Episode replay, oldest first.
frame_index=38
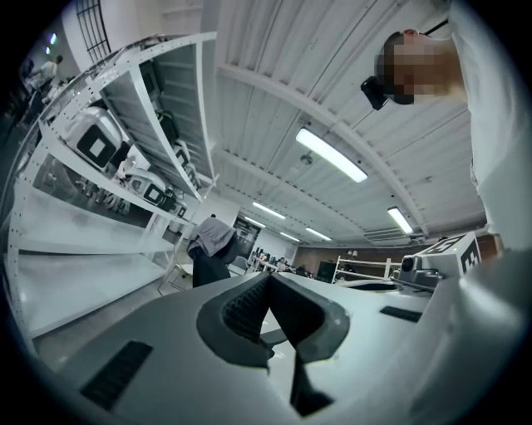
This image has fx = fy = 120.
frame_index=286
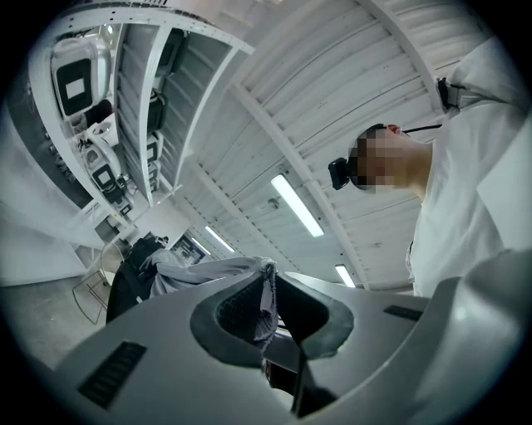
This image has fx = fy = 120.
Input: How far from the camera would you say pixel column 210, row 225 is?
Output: 4.1 m
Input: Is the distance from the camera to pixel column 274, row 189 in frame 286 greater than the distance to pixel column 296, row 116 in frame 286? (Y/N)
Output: Y
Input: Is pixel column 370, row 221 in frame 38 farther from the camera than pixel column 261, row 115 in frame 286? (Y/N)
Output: Y
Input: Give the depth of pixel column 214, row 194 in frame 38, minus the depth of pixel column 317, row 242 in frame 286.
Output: 2.4 m
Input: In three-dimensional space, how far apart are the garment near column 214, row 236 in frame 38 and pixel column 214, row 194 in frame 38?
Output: 5.0 m
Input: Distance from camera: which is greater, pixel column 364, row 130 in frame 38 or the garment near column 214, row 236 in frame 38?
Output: Pixel column 364, row 130 in frame 38
